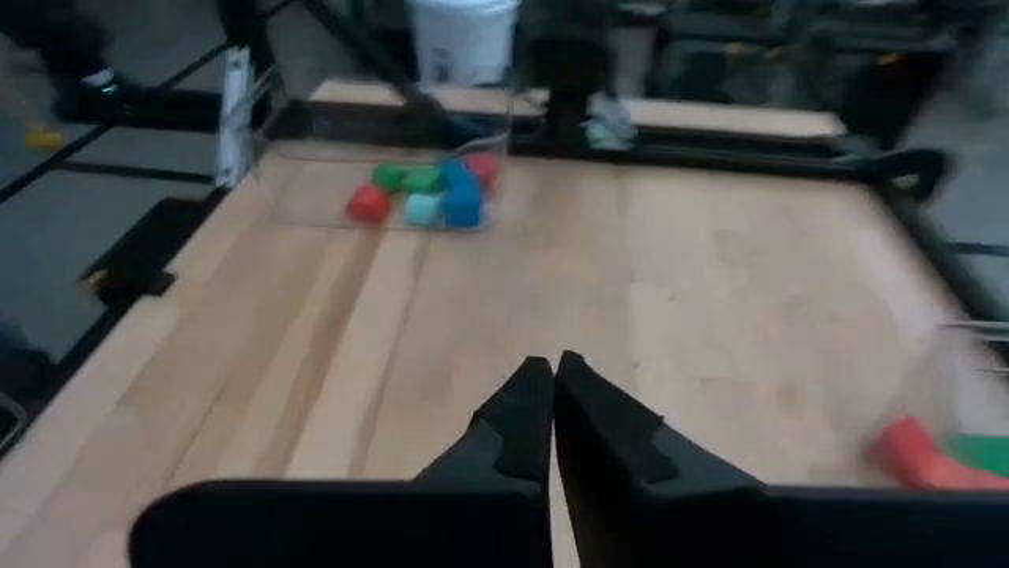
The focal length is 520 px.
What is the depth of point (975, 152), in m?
2.406
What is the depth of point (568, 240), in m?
0.509
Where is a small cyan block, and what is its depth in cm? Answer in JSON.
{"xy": [421, 207], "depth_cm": 51.4}
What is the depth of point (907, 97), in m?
1.924
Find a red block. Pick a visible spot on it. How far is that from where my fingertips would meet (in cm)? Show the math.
Where the fingertips would meet: at (558, 375), depth ~ 10.9 cm
Red block: at (369, 205), depth ~ 50.8 cm
Ahead = object depth - fingertip depth = 50.8 - 10.9 = 39.9 cm
Right of the fingertips ~ -14.8 cm
Down from the fingertips ~ -9.9 cm
Distance = sqrt(ahead**2 + right**2 + down**2) = sqrt(39.9**2 + (-14.8)**2 + (-9.9)**2) = 43.7 cm
